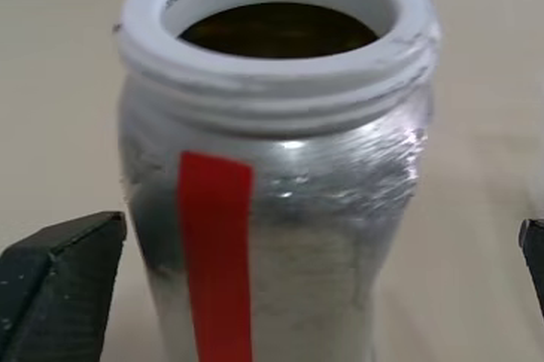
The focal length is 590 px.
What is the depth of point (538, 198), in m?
0.201
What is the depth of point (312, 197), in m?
0.075
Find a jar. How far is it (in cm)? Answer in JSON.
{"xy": [276, 240], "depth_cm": 7.8}
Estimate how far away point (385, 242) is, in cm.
9.1
